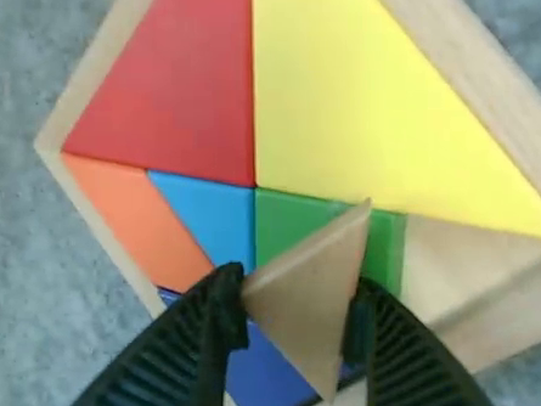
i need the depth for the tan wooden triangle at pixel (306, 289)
Roughly 0.114 m
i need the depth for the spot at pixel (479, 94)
Roughly 0.096 m
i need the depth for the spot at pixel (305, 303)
Roughly 0.115 m
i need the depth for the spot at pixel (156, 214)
Roughly 0.152 m
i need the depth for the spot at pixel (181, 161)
Roughly 0.141 m
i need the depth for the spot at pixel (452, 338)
Roughly 0.114 m
